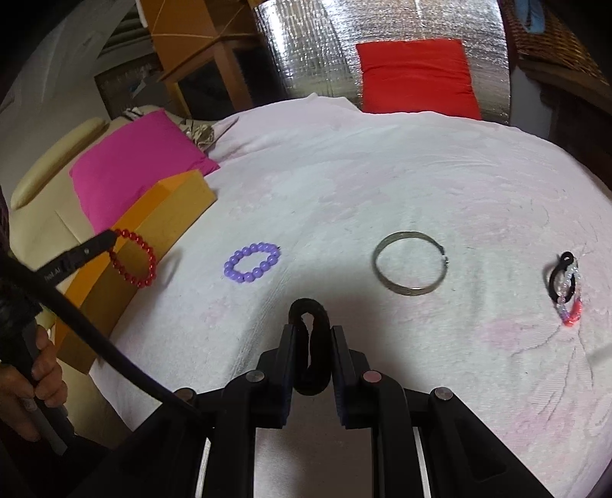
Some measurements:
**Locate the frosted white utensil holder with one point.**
I can't see the frosted white utensil holder here.

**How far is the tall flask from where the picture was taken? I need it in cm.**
I'd need a view that shows the tall flask, and this one doesn't.

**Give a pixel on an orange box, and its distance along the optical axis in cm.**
column 168, row 215, 29.3 cm

